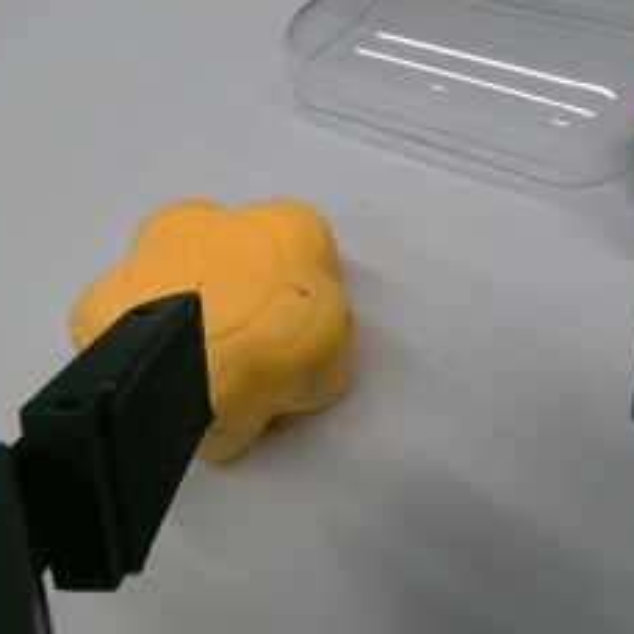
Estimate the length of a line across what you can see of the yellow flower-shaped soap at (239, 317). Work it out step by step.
Real size ≈ 6.0 cm
Edges: (143, 230), (329, 400)
Size in pixels = sqrt((329 - 143)^2 + (400 - 230)^2) = 252 px
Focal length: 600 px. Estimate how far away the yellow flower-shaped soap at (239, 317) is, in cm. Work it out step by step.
Distance = focal length * real size / size in pixels = 600 * 6.0 / 252 = 14.3 cm
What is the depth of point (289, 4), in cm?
27.0
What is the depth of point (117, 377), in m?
0.069
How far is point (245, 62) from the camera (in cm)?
24.5
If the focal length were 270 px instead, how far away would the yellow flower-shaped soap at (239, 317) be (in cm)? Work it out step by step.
Distance = focal length * real size / size in pixels = 270 * 6.0 / 252 = 6.4 cm
